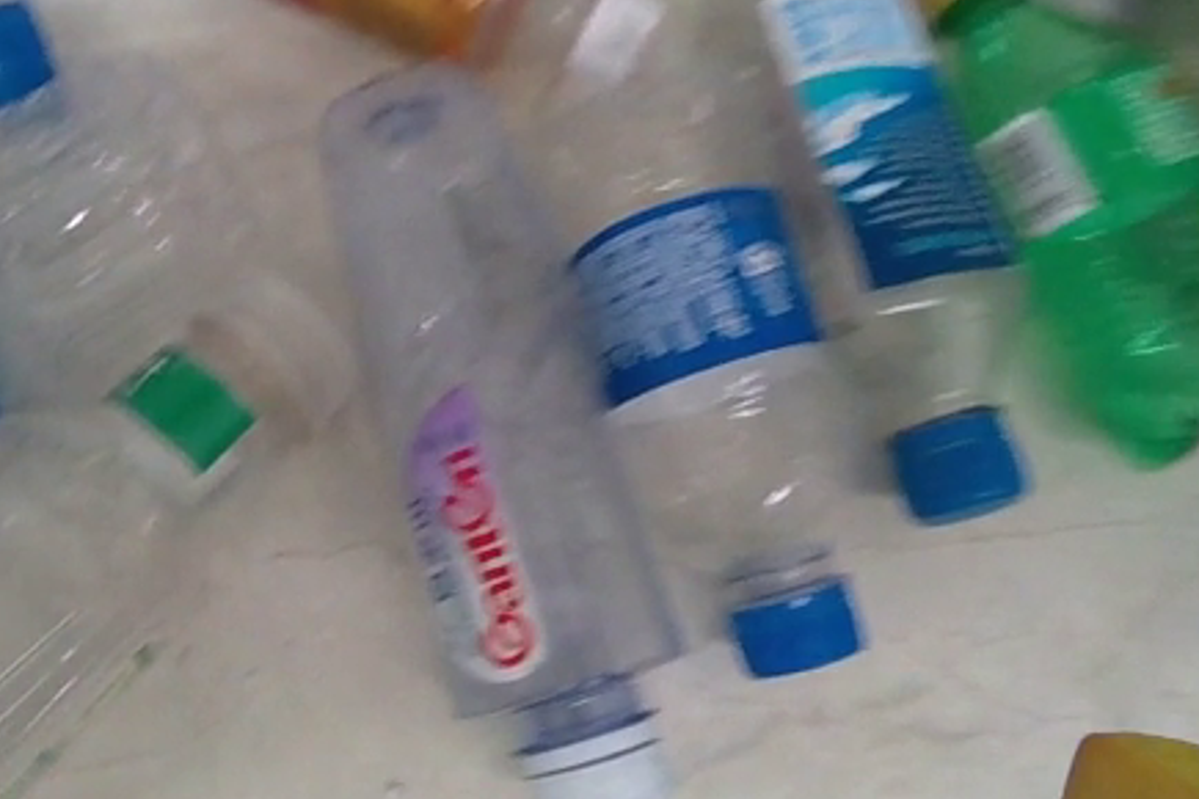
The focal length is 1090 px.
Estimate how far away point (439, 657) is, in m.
0.272
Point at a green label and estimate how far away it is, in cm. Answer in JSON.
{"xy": [1090, 163], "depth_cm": 28.0}
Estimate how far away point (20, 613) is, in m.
0.258
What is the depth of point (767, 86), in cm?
28.7
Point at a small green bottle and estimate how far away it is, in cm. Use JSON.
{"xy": [1181, 331], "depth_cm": 27.8}
